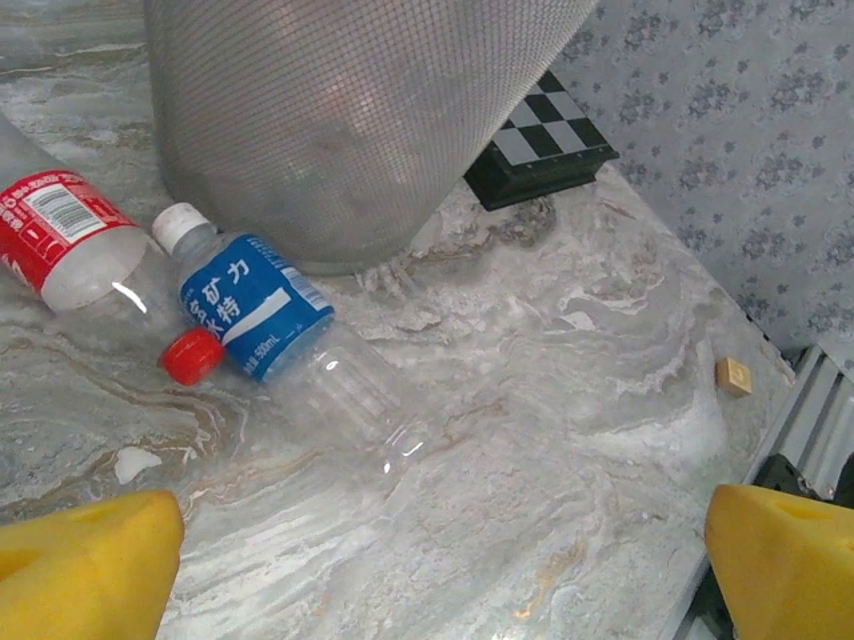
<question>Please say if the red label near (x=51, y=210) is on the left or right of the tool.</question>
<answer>Left</answer>
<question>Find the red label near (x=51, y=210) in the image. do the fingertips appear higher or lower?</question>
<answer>Lower</answer>
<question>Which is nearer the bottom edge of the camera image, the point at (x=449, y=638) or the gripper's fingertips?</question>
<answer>The point at (x=449, y=638)</answer>
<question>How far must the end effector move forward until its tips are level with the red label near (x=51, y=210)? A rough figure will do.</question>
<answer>0.19 m</answer>
